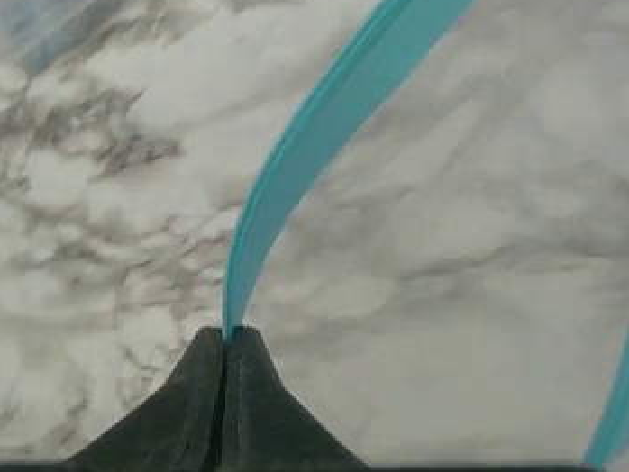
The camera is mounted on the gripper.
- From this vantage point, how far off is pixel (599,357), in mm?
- roughly 379 mm
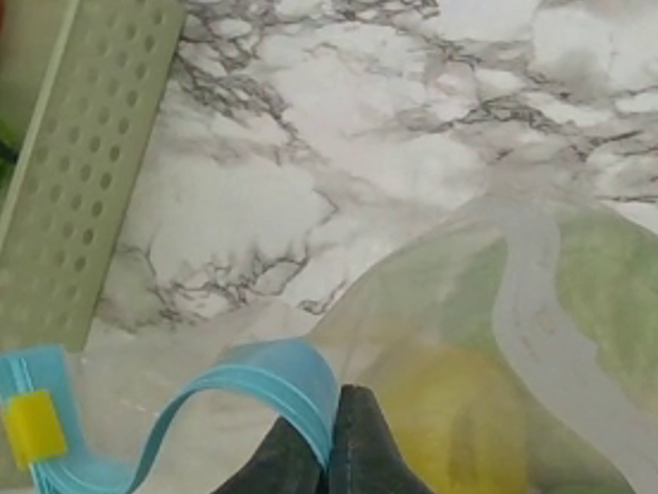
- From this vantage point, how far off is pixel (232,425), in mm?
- roughly 446 mm
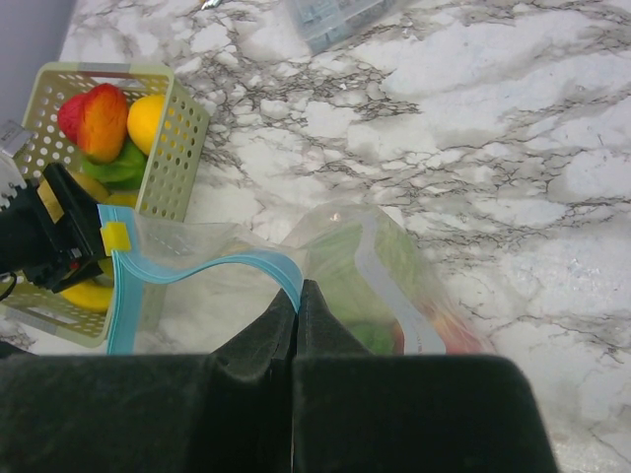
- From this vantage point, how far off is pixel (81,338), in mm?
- roughly 377 mm
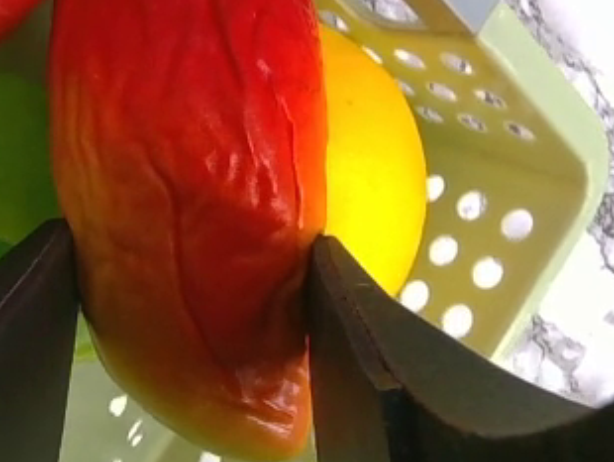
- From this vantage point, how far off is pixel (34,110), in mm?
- roughly 158 mm
